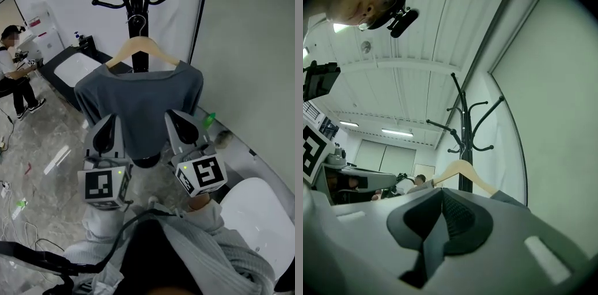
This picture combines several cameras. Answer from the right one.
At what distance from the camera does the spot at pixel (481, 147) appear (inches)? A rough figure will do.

29 in or so.

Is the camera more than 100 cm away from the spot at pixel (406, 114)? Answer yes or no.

yes

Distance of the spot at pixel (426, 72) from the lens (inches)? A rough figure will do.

It's 49 in away.

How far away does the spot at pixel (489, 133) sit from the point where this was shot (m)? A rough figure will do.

Roughly 0.65 m.

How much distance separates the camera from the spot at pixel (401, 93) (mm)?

Depth: 1650 mm.

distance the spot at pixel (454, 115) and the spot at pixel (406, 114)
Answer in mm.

Roughly 1500 mm.

